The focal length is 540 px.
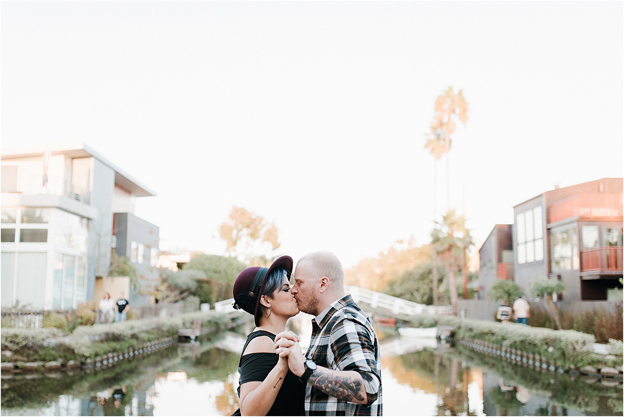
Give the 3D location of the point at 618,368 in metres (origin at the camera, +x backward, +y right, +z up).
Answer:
(-12.31, 7.01, -3.66)

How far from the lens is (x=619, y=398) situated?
1034cm

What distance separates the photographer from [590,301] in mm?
16688

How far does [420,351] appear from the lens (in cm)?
1862

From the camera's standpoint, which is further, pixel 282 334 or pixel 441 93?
pixel 441 93

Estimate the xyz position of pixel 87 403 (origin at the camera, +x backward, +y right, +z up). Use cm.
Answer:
(-928, -387, -337)

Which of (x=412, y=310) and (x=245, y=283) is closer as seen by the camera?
(x=245, y=283)

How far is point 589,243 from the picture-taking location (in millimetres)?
19812

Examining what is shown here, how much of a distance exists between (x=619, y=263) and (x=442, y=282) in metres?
20.2

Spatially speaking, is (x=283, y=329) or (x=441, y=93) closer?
(x=283, y=329)

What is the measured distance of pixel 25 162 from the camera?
23172mm

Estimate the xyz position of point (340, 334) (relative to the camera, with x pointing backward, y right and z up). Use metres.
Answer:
(-2.01, 0.10, -0.47)

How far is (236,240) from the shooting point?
4716cm

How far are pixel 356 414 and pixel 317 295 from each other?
0.49 meters

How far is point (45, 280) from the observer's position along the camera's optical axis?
21.0 metres

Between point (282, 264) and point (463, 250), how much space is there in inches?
1016

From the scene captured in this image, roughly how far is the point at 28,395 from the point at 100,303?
26.2ft

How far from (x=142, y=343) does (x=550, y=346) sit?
12195mm

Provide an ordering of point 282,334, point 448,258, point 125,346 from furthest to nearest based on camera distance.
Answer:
point 448,258 → point 125,346 → point 282,334

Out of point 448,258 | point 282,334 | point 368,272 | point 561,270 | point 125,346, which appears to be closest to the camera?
point 282,334

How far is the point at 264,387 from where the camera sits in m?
2.04

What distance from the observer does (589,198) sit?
65.7 ft

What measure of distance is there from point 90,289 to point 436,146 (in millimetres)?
20749
